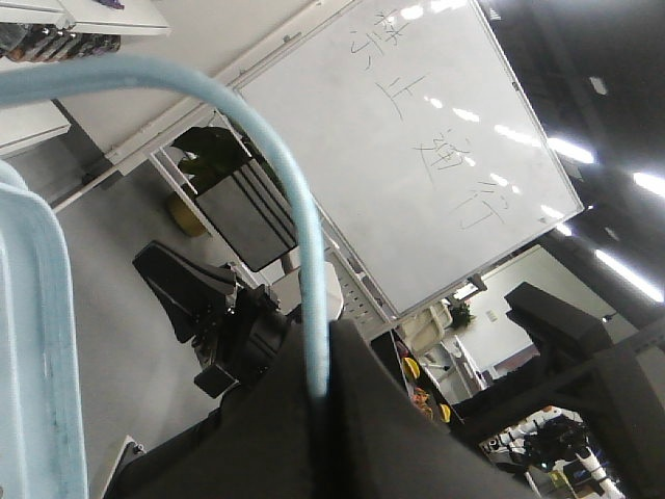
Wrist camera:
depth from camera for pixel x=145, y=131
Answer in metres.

around 2.255 metres

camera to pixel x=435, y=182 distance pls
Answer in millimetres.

around 2085 millimetres

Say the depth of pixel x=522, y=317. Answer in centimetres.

around 171.6 centimetres

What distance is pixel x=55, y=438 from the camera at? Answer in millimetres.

around 251 millimetres

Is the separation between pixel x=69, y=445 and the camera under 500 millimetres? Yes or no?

yes

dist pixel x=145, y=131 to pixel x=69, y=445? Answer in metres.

around 2.168 metres

